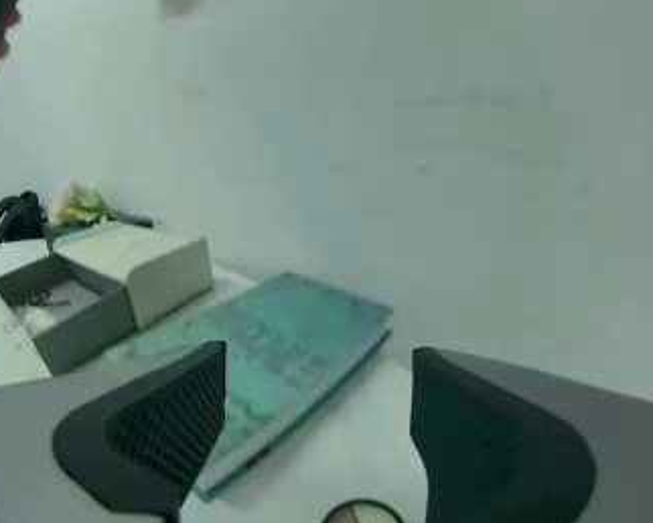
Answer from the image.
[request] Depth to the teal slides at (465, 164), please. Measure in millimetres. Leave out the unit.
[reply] Teal slides not found
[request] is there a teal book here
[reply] Yes
